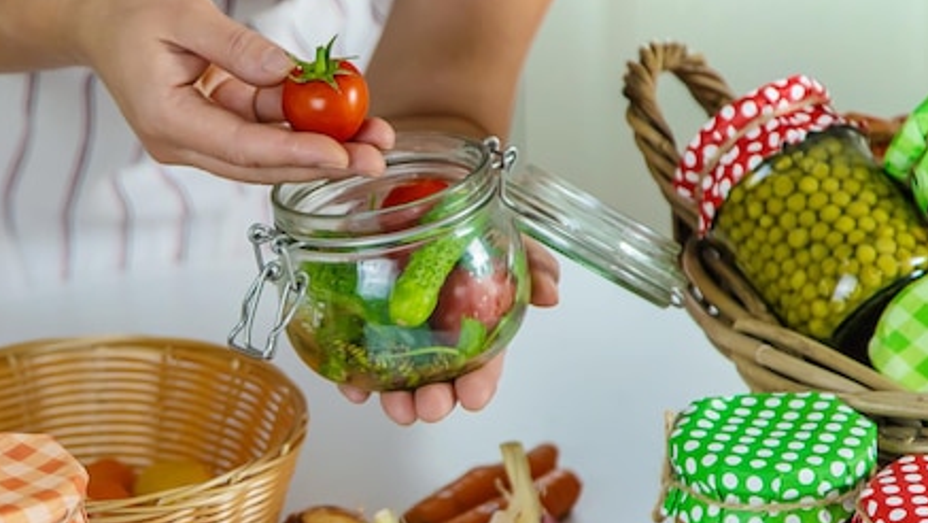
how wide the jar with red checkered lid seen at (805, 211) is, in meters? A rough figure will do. 0.09 m.
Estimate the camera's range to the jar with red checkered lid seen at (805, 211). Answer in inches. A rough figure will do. 57 in.
